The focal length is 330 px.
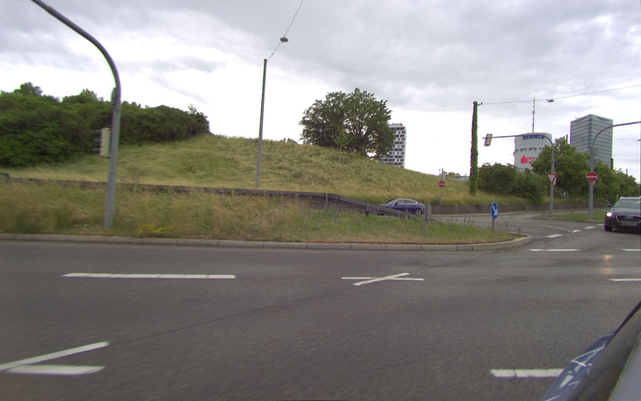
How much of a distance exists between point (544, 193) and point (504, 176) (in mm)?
6518

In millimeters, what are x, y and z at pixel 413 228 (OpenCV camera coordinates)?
(3353, 1042, 11456)

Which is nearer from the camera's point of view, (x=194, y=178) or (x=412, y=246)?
(x=412, y=246)

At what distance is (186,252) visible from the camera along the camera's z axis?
805 centimetres

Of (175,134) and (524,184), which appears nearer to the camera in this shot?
(175,134)

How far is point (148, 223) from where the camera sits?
943cm

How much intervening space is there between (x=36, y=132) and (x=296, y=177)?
22805 mm

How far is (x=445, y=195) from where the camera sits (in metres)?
32.2

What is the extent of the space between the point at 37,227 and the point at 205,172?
19.4 m

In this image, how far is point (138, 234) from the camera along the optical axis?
30.5 feet

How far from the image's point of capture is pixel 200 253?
8056 mm

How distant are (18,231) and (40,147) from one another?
24.7 meters

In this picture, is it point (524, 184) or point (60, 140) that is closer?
point (60, 140)

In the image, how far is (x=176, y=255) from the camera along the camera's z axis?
7807mm

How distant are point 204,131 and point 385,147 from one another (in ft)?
79.4

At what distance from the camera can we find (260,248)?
351 inches

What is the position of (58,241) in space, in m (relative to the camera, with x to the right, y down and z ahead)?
(-6.98, 1.16, 9.00)

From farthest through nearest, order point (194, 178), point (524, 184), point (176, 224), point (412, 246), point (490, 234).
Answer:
1. point (524, 184)
2. point (194, 178)
3. point (490, 234)
4. point (176, 224)
5. point (412, 246)

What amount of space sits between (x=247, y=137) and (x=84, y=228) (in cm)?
3318

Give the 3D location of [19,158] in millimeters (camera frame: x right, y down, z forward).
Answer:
(-24271, -2970, 27082)

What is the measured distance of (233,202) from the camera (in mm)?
11801

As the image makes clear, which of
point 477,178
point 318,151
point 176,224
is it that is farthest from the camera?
point 318,151

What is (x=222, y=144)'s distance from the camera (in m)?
37.3
